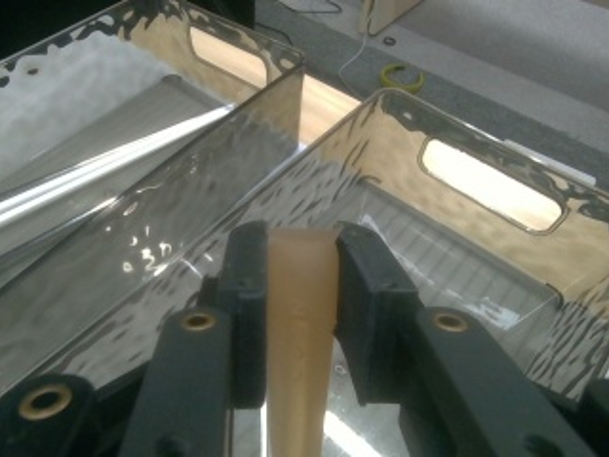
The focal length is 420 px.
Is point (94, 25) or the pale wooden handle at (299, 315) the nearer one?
The pale wooden handle at (299, 315).

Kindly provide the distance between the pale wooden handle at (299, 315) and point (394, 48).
71.3 inches.

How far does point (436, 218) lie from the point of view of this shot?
11.4 inches.

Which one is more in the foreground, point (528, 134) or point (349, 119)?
Point (349, 119).

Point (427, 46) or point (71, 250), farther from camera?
Point (427, 46).

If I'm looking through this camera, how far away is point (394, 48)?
66.9 inches.

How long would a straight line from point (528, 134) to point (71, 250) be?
61.0 inches.

